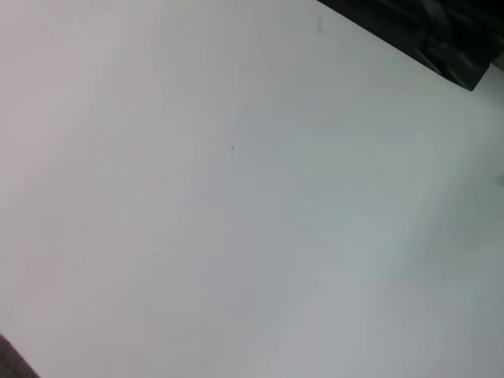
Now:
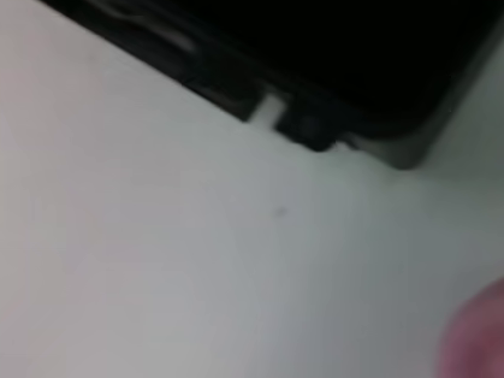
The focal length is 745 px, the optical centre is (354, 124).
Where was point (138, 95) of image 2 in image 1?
[358, 61]
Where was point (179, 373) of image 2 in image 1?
[395, 325]
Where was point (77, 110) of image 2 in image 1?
[301, 73]
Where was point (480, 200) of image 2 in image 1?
out of view
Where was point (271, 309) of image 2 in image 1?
[485, 272]
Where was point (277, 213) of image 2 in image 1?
[492, 179]
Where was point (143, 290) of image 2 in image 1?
[361, 244]
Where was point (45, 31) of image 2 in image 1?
out of view
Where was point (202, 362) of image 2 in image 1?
[417, 317]
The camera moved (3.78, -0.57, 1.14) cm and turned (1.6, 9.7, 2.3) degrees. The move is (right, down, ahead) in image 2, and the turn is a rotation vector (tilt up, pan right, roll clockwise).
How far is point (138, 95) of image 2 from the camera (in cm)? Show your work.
In image 1: (358, 61)
Lens distortion: small
Without the rotation = (358, 61) rotated by (-1.6, -9.7, -2.3) degrees = (229, 84)
Disparity in x = 229 - 138 = 91 px
Pixels from centre = 229 - 354 = -125 px
Depth = (focal length * move right - pixels from centre * move ahead) / disparity = (745 * 3.78 - (-125) * 1.14) / 91 = (2816.1 - (-142.5)) / 91 = 2958.6 / 91 = 32.5 cm
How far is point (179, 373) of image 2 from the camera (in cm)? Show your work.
In image 1: (395, 325)
Lens distortion: small
Without the rotation = (395, 325) rotated by (-1.6, -9.7, -2.3) degrees = (277, 349)
Disparity in x = 277 - 179 = 98 px
Pixels from centre = 277 - 354 = -77 px
Depth = (focal length * move right - pixels from centre * move ahead) / disparity = (745 * 3.78 - (-77) * 1.14) / 98 = (2816.1 - (-87.78)) / 98 = 2903.88 / 98 = 29.6 cm
